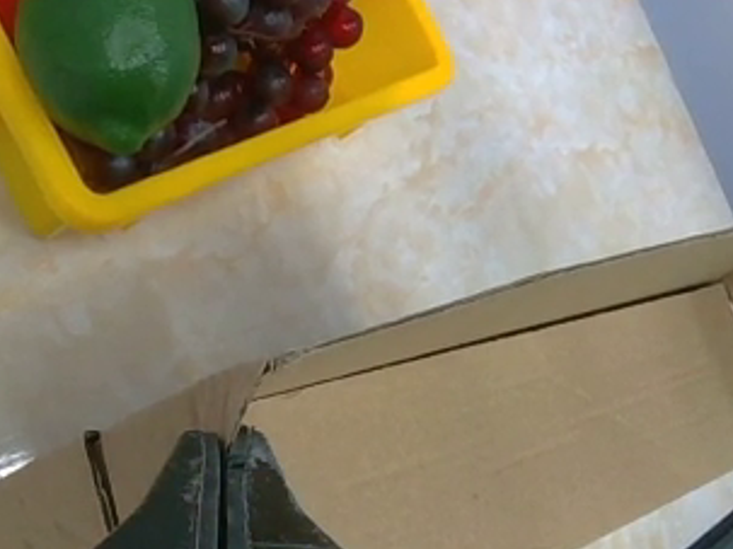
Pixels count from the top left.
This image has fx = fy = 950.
### From the camera, how far is the spot at pixel (509, 172)?
61.4 cm

### From the camera, how far is the spot at pixel (610, 182)?
68.6 cm

### From the camera, how far is the spot at pixel (35, 363)?
37.1 cm

### From the camera, how far is the spot at pixel (579, 487)?
26.5 cm

### From the camera, how far is the spot at pixel (509, 378)?
25.6 cm

